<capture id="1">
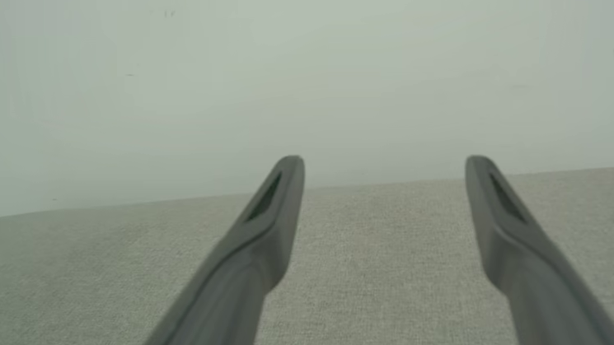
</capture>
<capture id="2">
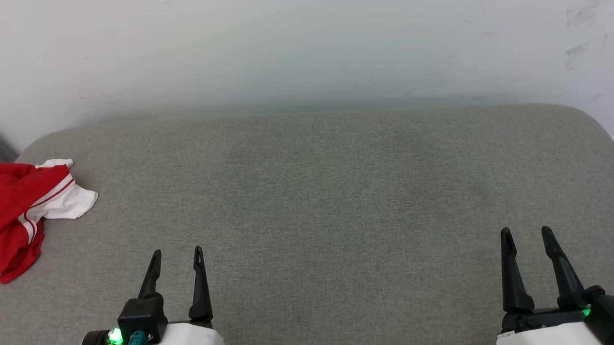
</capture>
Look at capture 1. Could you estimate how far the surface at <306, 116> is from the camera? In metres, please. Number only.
0.711

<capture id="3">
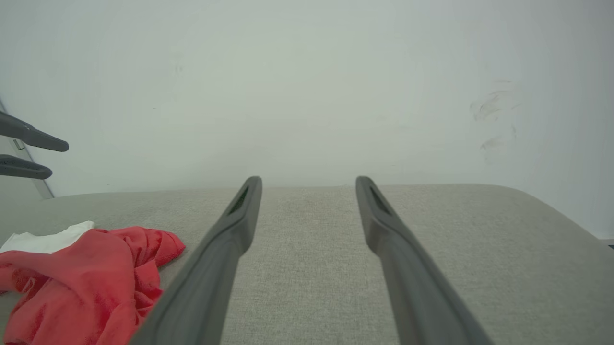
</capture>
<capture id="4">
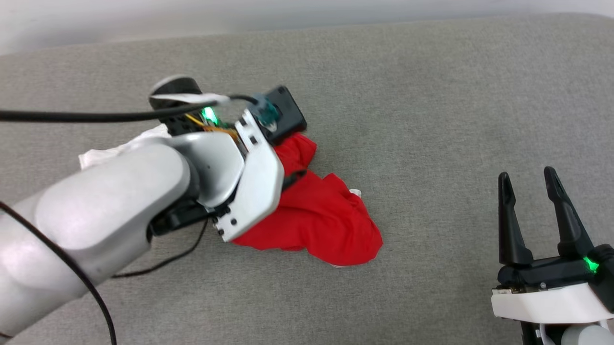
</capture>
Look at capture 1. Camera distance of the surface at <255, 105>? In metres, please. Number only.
0.725

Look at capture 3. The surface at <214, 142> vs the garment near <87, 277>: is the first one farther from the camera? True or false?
True.

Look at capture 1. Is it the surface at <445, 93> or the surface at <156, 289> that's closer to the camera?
surface at <156, 289>

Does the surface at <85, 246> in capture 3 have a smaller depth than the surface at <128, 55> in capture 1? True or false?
True.

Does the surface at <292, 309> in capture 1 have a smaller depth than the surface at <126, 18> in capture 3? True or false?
True.

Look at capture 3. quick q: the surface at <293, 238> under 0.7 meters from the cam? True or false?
True.

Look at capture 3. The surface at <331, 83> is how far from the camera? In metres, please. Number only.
0.558

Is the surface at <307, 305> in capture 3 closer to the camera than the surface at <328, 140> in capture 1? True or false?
True.

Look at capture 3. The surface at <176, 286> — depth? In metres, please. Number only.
0.060

